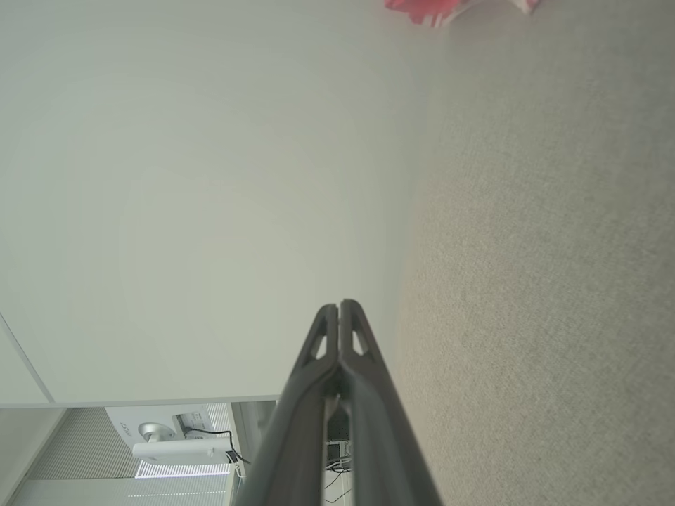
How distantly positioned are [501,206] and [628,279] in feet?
0.34

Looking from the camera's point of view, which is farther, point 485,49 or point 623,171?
point 485,49

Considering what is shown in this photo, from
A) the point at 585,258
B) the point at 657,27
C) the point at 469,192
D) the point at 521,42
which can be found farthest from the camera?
the point at 469,192

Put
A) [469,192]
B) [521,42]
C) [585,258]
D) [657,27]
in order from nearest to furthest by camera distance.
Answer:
1. [657,27]
2. [585,258]
3. [521,42]
4. [469,192]

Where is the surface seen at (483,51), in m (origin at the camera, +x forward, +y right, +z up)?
(0.258, 0.105, 0.144)

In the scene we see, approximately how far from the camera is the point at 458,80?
0.30 meters

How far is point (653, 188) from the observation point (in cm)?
12.8

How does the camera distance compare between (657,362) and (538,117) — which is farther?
(538,117)

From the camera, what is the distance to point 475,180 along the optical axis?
271 millimetres

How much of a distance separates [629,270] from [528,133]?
101 mm

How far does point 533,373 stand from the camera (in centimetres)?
20.0

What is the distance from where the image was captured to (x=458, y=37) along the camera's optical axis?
0.30 metres

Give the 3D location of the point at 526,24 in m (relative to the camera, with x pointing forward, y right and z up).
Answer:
(0.202, 0.107, 0.129)

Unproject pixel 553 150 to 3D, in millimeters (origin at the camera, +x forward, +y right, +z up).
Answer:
(182, 111, 53)

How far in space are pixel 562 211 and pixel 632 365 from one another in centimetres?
7.8

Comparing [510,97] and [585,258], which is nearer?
[585,258]

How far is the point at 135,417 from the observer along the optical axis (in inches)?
46.03

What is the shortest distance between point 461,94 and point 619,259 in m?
0.21

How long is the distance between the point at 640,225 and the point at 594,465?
0.383 feet

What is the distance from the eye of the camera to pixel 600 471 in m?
0.15

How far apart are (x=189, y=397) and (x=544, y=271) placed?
956mm

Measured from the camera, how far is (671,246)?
0.398 feet

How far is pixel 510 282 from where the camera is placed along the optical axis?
223mm
